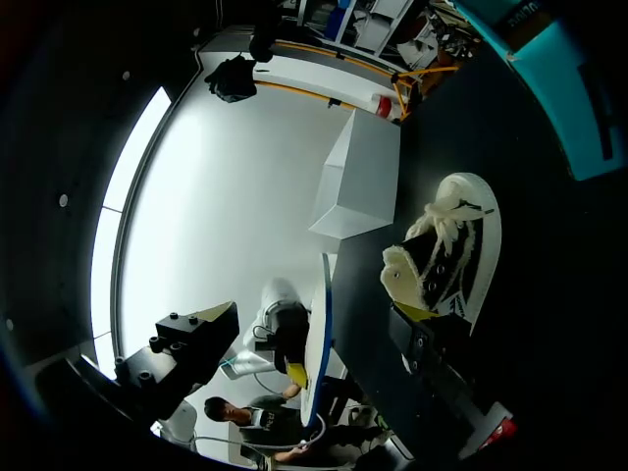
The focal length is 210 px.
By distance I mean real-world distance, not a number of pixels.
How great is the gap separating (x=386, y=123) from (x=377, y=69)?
1612 mm

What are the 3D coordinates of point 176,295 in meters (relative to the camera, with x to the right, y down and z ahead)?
(-1.164, 0.523, 1.392)

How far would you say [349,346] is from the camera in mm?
476

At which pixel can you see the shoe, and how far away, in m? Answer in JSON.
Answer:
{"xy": [452, 252], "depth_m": 0.173}

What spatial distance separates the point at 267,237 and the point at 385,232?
4.053 ft

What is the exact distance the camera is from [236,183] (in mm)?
1576

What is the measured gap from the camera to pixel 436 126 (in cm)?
32.9

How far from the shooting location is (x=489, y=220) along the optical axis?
0.16m

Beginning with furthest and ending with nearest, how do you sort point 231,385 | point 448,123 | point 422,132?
point 231,385 > point 422,132 > point 448,123

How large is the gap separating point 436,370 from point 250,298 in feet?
5.37

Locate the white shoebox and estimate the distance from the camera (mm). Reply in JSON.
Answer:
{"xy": [355, 187], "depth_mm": 436}

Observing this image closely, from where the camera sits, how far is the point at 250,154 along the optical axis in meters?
1.61

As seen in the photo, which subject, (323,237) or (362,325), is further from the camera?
(323,237)

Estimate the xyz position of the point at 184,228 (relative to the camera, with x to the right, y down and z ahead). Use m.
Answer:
(-1.076, -0.044, 1.470)

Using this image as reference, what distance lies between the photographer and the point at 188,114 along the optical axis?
156.3cm

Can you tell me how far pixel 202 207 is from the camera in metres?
1.51

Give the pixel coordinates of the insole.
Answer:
[320,339]

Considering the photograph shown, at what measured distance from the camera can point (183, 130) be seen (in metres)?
1.54

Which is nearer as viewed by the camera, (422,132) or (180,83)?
(422,132)

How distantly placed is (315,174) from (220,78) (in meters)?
1.10
